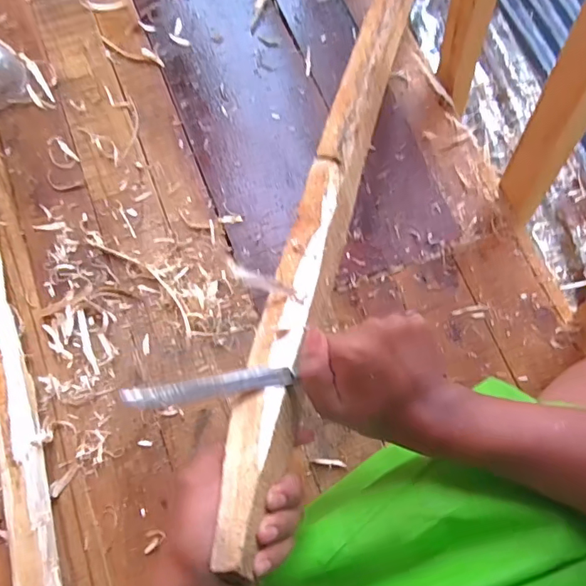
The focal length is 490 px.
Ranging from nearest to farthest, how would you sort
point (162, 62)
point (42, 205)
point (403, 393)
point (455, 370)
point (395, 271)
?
point (403, 393), point (455, 370), point (395, 271), point (42, 205), point (162, 62)

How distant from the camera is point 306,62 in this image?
2.506ft

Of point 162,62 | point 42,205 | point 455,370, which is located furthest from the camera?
point 162,62

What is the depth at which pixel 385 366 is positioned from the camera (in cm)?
31.8

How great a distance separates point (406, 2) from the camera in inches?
29.39

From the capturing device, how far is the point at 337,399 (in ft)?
1.063

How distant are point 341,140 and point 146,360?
33.2 cm

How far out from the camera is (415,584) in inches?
11.79

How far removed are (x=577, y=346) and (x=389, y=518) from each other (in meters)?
0.368

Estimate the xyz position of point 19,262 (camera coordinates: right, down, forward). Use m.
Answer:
(-0.344, -0.029, 0.673)

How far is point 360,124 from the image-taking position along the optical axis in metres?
0.558

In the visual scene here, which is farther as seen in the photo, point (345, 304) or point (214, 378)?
point (345, 304)

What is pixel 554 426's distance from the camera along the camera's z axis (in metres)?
0.308

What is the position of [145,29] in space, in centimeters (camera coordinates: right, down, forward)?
(-21.1, -37.4, 82.8)

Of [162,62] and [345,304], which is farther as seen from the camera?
[162,62]

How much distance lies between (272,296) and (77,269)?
0.376 meters

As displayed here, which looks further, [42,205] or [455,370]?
[42,205]

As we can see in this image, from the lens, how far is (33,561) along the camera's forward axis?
1.528 feet

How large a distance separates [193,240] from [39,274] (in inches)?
7.79

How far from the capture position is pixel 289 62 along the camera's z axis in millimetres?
767

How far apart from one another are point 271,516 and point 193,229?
0.456 metres

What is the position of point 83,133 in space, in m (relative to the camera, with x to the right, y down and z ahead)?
(-0.283, -0.207, 0.753)

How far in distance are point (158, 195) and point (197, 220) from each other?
65mm
